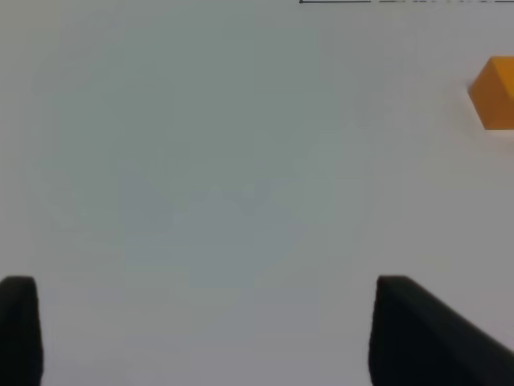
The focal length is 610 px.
Tell me the sideways offset of the orange block at column 492, row 88 relative to the end effector. Report lengths in centimetres. Don't use digits.
right eighteen centimetres
How far forward along the approach axis does the orange block at column 492, row 88 sit relative to the gripper's fingertips (centimetres)? Don't use digits.
twenty-six centimetres
